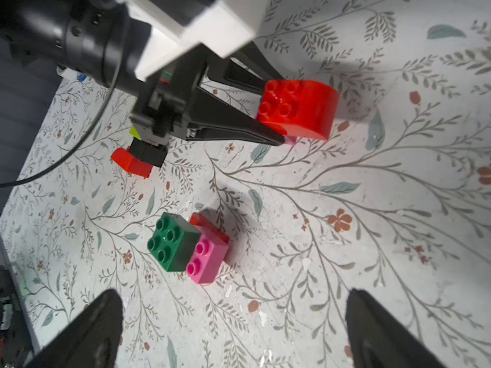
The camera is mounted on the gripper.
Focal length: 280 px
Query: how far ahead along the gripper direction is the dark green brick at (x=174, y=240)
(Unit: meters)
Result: 0.096 meters
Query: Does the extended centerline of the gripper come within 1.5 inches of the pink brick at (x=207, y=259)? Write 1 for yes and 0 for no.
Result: 0
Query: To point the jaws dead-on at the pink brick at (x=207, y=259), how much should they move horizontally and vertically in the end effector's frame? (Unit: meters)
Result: 0.025 meters to the left; 0.079 meters down
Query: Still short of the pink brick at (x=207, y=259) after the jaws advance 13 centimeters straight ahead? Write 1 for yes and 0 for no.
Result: 0
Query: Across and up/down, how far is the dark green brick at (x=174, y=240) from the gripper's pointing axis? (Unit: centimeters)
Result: 4.9 centimeters to the left; 6.3 centimeters down
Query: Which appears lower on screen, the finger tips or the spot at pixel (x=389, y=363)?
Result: the spot at pixel (x=389, y=363)
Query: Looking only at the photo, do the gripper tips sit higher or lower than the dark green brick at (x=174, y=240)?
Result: lower
